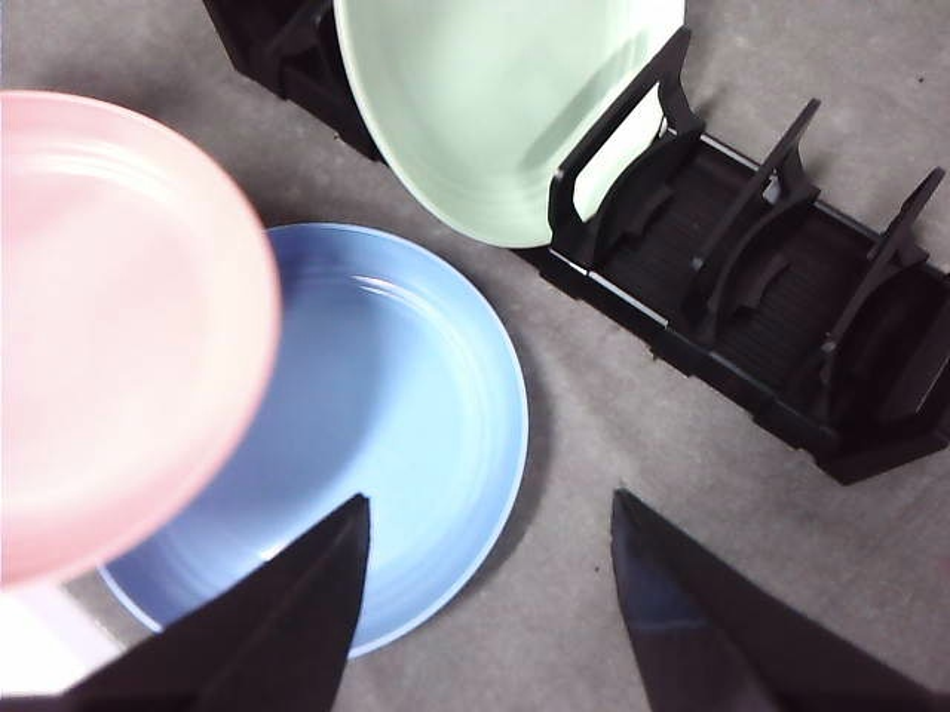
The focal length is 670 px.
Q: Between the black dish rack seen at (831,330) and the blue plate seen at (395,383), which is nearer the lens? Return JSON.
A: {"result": "black dish rack"}
